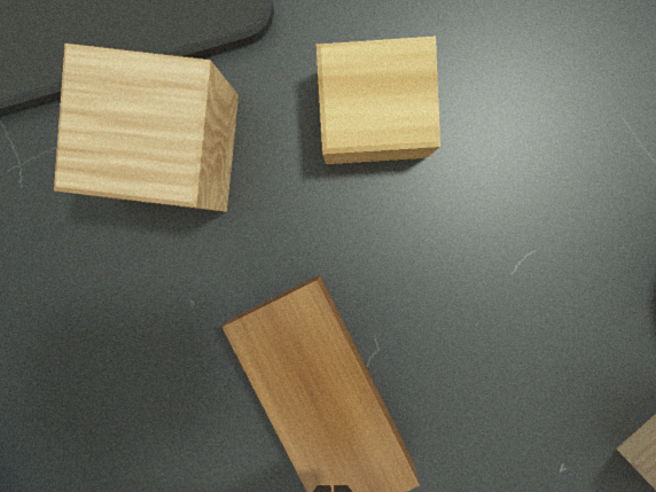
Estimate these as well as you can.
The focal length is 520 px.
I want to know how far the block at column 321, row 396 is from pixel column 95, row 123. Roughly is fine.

10 centimetres

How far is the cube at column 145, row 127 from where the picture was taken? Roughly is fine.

14 centimetres

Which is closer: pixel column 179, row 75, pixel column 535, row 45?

pixel column 179, row 75

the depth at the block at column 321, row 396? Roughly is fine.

16 centimetres

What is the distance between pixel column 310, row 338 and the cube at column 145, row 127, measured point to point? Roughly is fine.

8 centimetres

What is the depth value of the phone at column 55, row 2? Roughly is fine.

17 centimetres

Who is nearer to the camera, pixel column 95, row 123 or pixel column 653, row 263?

pixel column 95, row 123

